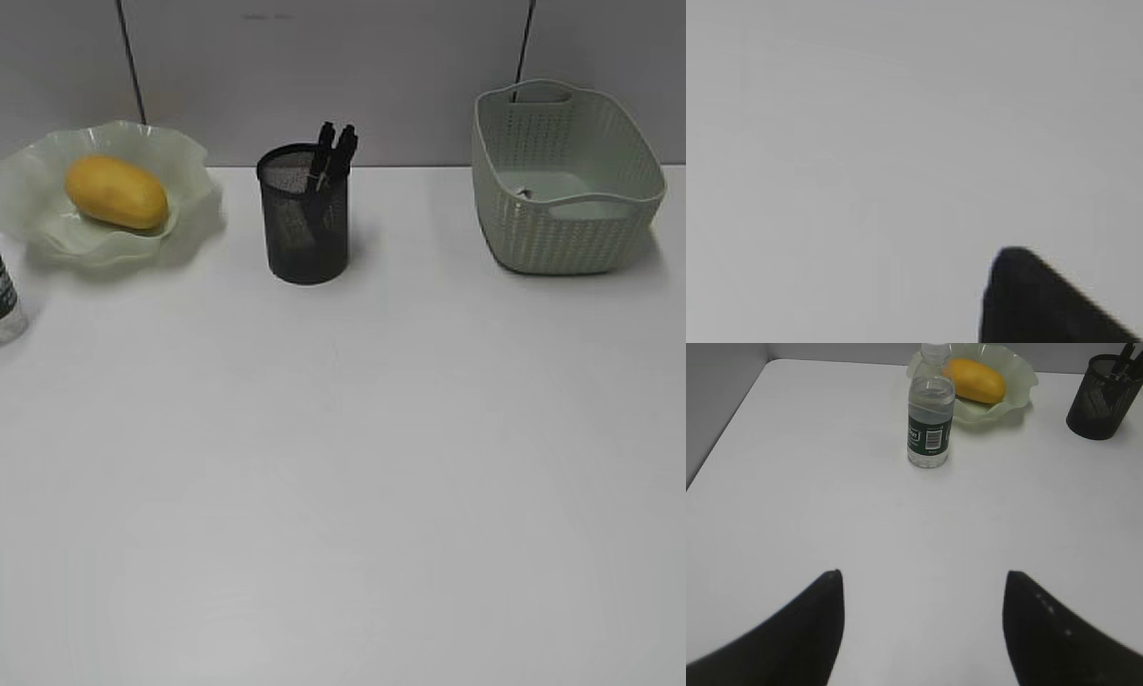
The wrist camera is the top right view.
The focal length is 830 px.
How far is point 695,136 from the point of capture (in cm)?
41.2

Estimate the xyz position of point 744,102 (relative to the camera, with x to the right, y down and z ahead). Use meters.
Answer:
(-0.089, -0.036, 0.429)

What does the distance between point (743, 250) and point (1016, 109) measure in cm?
16.4

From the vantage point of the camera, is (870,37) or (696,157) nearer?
(696,157)

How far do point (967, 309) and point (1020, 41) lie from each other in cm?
17.2

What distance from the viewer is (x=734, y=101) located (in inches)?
16.89

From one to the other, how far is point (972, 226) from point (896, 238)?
0.122 ft

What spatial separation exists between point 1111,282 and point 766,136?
0.580ft

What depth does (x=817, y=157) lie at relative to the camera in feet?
1.359

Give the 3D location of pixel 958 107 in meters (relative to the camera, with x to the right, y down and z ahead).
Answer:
(0.023, -0.034, 0.444)

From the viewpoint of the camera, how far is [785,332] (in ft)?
1.172

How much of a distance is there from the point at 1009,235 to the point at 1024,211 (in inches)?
0.65

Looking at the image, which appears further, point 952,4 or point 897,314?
point 952,4

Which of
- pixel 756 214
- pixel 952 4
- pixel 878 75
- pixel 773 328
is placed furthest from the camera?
pixel 952 4

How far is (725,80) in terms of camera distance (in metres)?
0.436

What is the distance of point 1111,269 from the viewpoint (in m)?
0.398

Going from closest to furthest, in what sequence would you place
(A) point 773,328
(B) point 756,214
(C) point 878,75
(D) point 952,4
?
(A) point 773,328 < (B) point 756,214 < (C) point 878,75 < (D) point 952,4

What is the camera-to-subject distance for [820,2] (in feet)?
1.575

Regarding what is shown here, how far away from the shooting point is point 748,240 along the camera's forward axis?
38.1 cm

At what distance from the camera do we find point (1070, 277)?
393 mm

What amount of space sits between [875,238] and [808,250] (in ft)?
0.104

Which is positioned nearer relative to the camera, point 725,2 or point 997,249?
point 997,249

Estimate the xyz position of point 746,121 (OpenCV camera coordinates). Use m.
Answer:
(-0.086, -0.026, 0.422)
